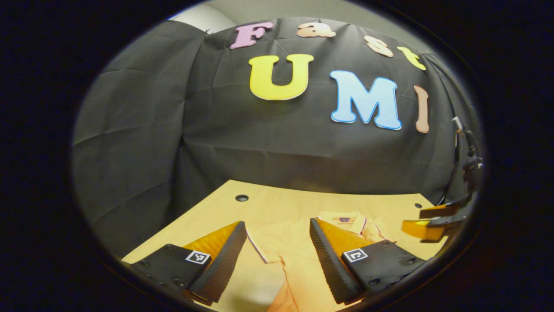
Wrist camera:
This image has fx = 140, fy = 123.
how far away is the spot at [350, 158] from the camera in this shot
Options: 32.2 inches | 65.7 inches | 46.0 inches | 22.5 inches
22.5 inches
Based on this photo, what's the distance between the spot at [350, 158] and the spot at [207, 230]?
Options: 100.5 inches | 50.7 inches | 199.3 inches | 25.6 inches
25.6 inches
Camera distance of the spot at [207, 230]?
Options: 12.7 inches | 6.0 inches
12.7 inches
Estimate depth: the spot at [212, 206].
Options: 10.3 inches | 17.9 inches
17.9 inches
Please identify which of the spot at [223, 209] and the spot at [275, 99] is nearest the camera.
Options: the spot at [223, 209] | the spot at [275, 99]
the spot at [223, 209]
